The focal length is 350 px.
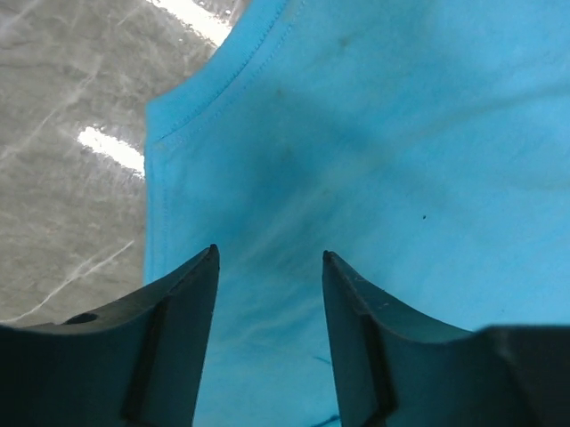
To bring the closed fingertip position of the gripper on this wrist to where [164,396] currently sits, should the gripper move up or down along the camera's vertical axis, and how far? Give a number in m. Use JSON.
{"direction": "down", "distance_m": 0.026}

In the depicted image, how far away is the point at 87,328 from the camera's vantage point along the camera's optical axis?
0.207 ft

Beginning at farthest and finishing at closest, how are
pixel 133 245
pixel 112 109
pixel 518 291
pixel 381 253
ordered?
pixel 518 291, pixel 381 253, pixel 133 245, pixel 112 109

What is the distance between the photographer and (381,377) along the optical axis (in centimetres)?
6.1

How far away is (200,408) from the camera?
0.777ft

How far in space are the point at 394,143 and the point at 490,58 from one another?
2.57 inches

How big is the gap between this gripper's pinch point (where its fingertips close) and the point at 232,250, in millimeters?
55

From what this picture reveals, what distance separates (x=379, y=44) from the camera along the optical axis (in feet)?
0.563

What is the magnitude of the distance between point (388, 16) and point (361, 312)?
0.151 m

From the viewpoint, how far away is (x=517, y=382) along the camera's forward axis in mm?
31

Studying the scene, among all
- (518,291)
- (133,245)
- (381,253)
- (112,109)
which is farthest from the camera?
(518,291)

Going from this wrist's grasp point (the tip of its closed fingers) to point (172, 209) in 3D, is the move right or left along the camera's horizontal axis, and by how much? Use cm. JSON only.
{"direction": "left", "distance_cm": 5.3}

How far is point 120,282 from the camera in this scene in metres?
0.196

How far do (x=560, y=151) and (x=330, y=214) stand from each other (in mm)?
145

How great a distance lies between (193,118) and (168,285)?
0.323 ft

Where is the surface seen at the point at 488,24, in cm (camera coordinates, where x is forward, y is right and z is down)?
(17.5, 10.4, -9.8)

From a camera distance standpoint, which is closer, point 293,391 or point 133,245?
point 133,245

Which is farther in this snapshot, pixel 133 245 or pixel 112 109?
pixel 133 245

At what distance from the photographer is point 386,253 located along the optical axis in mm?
214

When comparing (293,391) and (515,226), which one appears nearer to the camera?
(515,226)

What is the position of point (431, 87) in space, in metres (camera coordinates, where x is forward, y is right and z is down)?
(0.182, 0.078, -0.068)

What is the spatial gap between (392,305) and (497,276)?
0.187 m

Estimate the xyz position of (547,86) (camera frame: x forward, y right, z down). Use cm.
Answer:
(19.2, 14.6, -7.2)

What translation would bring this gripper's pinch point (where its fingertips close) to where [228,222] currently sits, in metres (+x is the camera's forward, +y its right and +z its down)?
(0.043, -0.025, -0.014)

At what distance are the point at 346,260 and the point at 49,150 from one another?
0.168 m

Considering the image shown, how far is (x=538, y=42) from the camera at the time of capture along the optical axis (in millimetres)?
182

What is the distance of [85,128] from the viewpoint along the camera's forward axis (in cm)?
16.6
